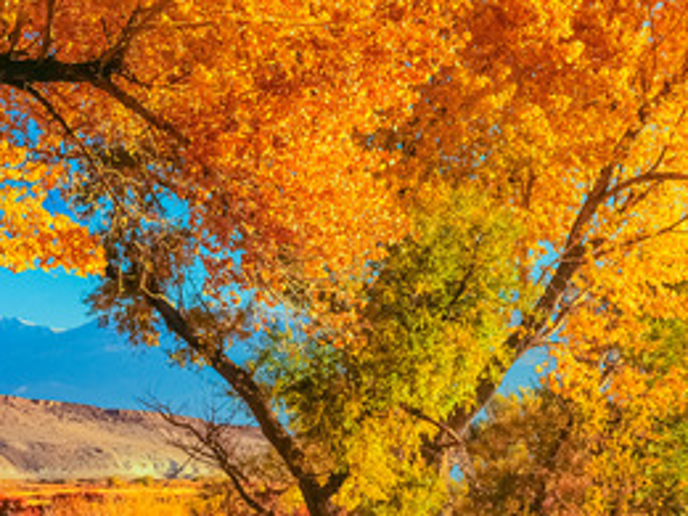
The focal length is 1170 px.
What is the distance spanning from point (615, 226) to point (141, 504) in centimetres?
1894

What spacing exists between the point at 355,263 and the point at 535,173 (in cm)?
653

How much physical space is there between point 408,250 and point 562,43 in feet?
18.2

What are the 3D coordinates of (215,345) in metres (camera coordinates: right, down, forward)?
(-1.88, 1.28, 16.90)

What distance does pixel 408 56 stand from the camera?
697 inches

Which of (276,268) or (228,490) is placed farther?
(228,490)

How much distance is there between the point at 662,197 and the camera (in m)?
23.3

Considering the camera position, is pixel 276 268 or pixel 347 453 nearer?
pixel 276 268

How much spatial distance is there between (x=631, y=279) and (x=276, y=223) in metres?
10.2

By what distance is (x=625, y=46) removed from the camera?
21155 mm

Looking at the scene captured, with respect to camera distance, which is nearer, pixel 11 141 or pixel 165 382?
pixel 11 141

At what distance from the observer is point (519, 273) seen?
20.1 m

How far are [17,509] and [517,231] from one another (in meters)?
22.5

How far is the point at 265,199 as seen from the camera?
14237 mm

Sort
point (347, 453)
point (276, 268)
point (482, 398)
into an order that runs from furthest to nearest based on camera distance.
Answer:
1. point (482, 398)
2. point (347, 453)
3. point (276, 268)

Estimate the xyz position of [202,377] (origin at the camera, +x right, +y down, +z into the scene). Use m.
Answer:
(-2.14, 1.80, 17.42)

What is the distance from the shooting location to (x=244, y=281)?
14871 mm

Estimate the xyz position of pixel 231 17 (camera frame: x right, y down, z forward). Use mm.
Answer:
(-1242, -2613, 12826)

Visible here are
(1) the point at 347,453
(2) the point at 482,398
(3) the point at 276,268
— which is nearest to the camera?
(3) the point at 276,268

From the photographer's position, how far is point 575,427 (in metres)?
24.3

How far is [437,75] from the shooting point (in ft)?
67.8

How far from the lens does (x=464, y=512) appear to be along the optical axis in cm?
2318

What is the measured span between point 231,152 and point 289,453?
16.9 feet
